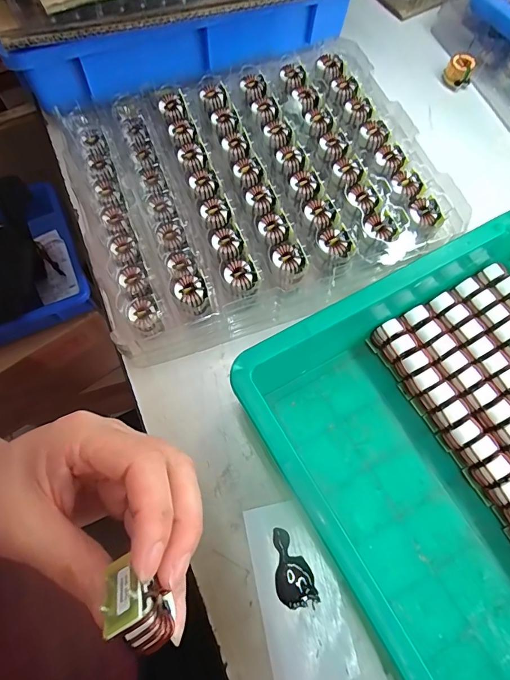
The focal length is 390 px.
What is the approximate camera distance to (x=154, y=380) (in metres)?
0.319

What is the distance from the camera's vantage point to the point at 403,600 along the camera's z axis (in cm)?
26.1

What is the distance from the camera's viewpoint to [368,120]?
36.3 cm

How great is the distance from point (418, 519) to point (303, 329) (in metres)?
0.165

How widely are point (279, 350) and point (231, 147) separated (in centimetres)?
21.5

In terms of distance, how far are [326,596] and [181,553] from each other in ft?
0.565

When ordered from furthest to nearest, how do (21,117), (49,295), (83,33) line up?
(49,295), (21,117), (83,33)

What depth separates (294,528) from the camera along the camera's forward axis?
0.280 meters

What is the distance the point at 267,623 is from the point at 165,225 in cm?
31.3

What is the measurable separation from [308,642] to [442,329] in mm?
241

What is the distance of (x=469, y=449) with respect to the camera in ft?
0.897

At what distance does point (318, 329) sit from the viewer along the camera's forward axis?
250 millimetres

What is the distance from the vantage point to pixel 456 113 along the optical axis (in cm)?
42.9

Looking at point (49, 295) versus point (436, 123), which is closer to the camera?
point (436, 123)

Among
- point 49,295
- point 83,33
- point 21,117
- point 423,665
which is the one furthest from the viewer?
point 49,295

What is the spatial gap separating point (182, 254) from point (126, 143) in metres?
0.138

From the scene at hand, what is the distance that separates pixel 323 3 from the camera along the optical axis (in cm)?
42.8

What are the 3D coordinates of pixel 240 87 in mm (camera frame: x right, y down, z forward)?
(-14, -248, 381)

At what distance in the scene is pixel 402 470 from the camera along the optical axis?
291mm

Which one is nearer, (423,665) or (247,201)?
(423,665)

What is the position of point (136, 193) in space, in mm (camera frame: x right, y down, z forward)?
(-106, -132, 347)

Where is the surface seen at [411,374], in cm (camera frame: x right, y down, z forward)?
(11.8, 2.6, 29.3)

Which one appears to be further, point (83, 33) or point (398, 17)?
point (398, 17)
